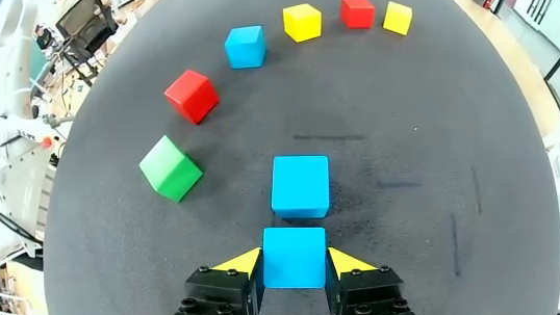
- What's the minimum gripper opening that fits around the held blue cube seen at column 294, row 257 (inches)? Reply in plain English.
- Side to side, the width of the held blue cube seen at column 294, row 257 is about 1.1 inches.
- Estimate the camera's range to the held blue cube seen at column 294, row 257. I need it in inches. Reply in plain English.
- The held blue cube seen at column 294, row 257 is at a depth of 3.7 inches.
